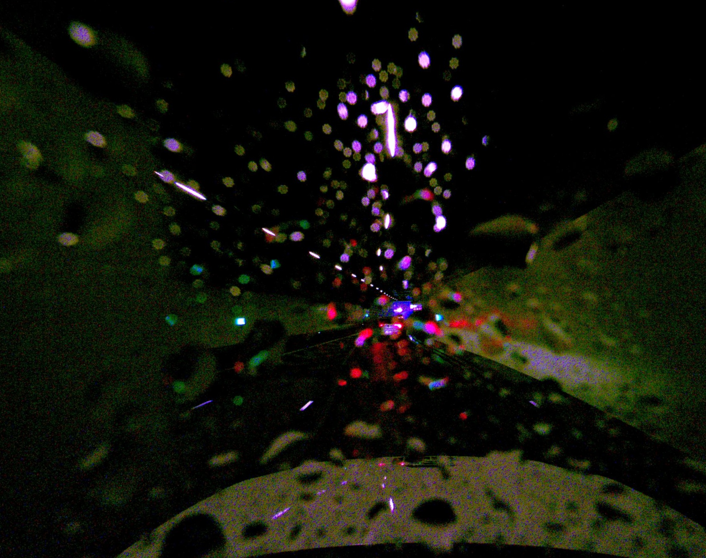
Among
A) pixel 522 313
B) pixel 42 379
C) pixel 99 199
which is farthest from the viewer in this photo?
pixel 522 313

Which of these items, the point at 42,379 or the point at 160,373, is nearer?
the point at 42,379

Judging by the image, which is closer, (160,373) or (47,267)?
(47,267)

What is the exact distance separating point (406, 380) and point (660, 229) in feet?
20.0

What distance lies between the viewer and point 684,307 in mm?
3307

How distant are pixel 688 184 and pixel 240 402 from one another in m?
7.17

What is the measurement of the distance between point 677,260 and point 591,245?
195 centimetres

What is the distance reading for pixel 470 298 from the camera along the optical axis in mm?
13859

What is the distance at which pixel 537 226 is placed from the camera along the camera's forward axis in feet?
25.0

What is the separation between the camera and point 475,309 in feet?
43.1

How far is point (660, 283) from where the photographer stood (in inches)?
145

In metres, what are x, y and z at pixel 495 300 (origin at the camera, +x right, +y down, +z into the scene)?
(4.36, 0.64, 10.88)

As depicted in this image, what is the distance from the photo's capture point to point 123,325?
9.95 feet

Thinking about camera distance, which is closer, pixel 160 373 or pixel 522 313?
pixel 160 373

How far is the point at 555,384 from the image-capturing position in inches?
261

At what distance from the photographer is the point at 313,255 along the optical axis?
895 inches

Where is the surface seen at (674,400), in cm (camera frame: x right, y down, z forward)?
(342, 126, 341)

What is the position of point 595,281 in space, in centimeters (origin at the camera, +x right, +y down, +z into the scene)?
(368, 2, 519)

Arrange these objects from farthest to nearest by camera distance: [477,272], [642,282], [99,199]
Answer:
[477,272] → [642,282] → [99,199]

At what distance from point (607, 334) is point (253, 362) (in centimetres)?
1112

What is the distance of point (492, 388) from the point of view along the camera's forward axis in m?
7.29

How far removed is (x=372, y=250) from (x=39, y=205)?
59.5 feet

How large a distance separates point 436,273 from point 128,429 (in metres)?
18.6
